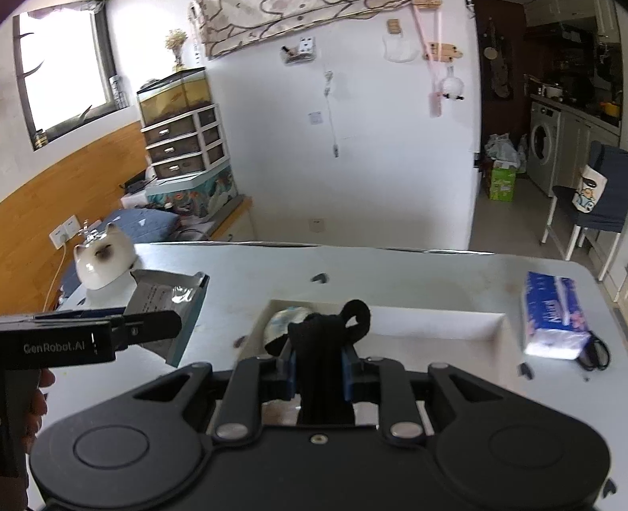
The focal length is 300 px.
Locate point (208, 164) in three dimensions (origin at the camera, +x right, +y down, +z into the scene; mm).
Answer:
(-487, -424, 1265)

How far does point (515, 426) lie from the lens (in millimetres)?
46

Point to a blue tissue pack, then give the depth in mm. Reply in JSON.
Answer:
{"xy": [551, 314], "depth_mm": 283}

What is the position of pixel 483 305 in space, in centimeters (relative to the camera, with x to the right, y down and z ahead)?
(25.8, 7.4, 39.6)

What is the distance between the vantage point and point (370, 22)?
87.6 cm

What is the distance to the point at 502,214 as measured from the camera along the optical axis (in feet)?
6.458

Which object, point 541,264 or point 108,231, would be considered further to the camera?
point 108,231

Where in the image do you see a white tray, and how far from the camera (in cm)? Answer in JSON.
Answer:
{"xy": [454, 322], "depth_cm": 34.3}

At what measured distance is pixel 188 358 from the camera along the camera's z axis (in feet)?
1.343

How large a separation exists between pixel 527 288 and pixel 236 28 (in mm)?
1366

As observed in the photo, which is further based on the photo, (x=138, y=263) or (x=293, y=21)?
(x=293, y=21)

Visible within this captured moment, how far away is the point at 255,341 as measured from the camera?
0.371 m

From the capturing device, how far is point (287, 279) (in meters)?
0.530

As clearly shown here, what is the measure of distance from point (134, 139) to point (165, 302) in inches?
65.58

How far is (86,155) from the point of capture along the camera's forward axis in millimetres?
1109

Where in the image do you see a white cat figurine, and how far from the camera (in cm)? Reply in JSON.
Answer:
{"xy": [102, 262], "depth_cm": 59.9}

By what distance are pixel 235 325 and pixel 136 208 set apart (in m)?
1.110

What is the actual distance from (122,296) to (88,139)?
112.7cm

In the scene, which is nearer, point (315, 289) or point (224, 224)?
point (315, 289)

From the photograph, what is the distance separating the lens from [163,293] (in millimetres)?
209
